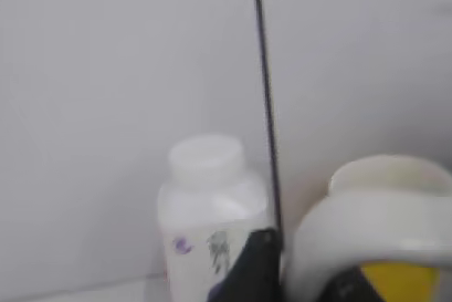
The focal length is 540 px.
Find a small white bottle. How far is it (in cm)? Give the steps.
Pixel: (212, 204)
Opposite edges: (163, 237), (270, 218)
Apparent size = √((270 − 163)² + (237 − 218)²) = 109 px
Actual size ≈ 5.5 cm
Depth = focal length × actual size / apparent size = 540 × 5.5 / 109 = 27.2 cm
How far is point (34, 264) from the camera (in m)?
0.353
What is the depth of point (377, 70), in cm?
36.8
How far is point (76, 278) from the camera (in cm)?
36.4
